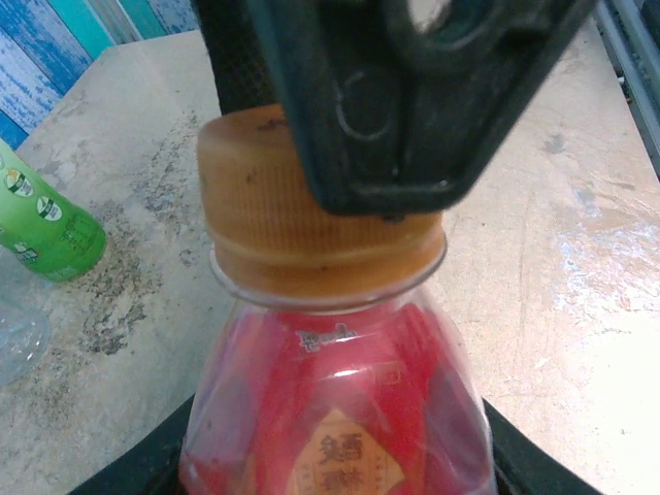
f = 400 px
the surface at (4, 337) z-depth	33.2 cm
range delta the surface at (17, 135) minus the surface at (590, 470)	37.2 cm
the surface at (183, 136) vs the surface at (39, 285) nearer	the surface at (39, 285)
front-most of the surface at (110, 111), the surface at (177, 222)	the surface at (177, 222)
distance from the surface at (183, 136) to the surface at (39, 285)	20.9 cm
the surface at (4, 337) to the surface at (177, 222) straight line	16.8 cm
